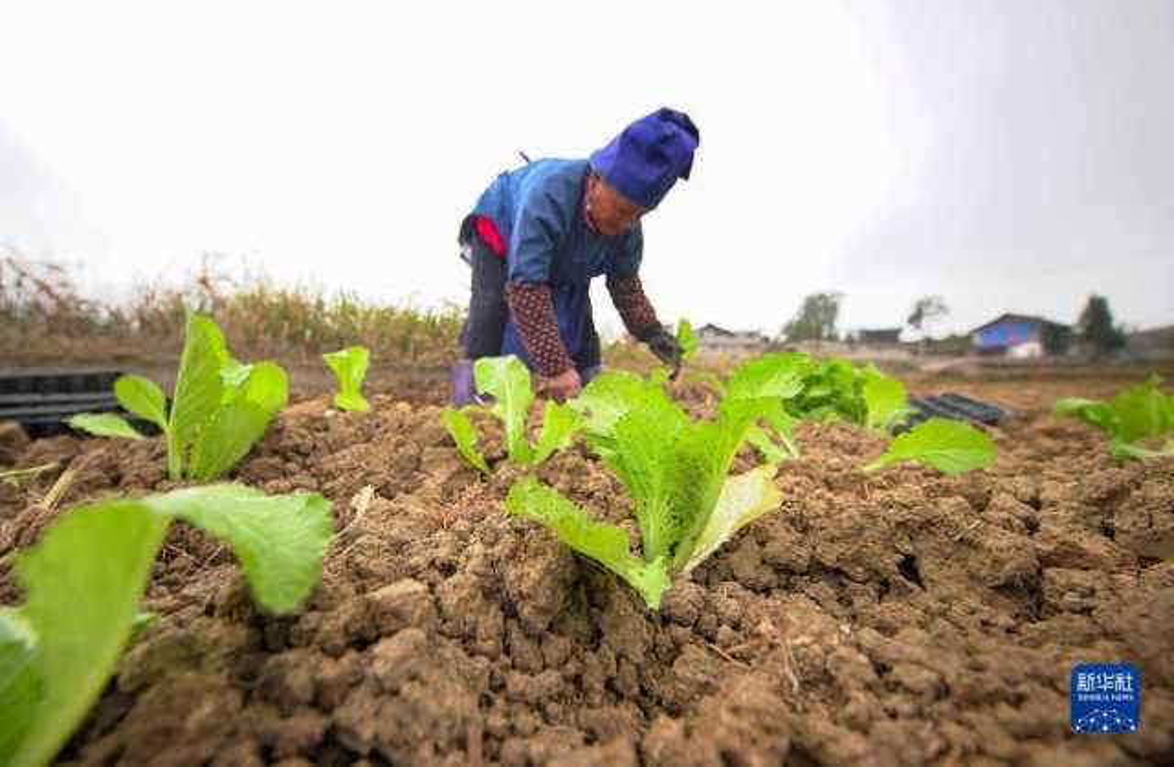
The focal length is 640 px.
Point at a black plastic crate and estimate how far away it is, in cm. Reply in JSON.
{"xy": [952, 410], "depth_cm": 239.6}
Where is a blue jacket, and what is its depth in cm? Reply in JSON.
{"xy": [554, 241], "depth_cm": 195.5}
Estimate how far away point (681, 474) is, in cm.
79.5
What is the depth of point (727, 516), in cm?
79.5
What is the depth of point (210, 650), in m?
0.599
